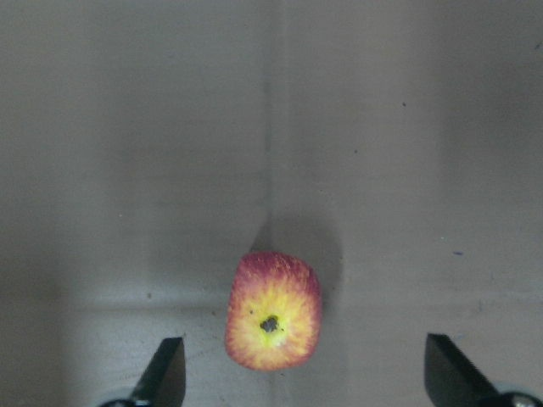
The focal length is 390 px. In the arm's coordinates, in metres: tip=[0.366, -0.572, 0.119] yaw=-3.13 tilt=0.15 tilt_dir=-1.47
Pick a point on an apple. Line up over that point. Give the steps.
Apple: at (274, 305)
Where the gripper would land: (297, 316)
Gap right in the picture ≈ -0.012 m
Gap up in the picture ≈ 0.006 m
Picture right, in the arm's axes = (cos(yaw), sin(yaw)) = (cos(-3.13), sin(-3.13)) = (-1.000, -0.012)
Picture up, in the arm's axes = (-sin(yaw), cos(yaw)) = (0.012, -1.000)
Move = gap right × picture right + gap up × picture up = -0.012 × (-1.000, -0.012) + 0.006 × (0.012, -1.000) = (0.012, -0.006) m
Target = tip + move = (0.366, -0.572) + (0.012, -0.006) = (0.378, -0.578) m
Length of the move = √(0.012² + (-0.006)²) = 0.013 m
Lined up to begin with (within 0.02 m)? 0.013 < 0.02, so yes
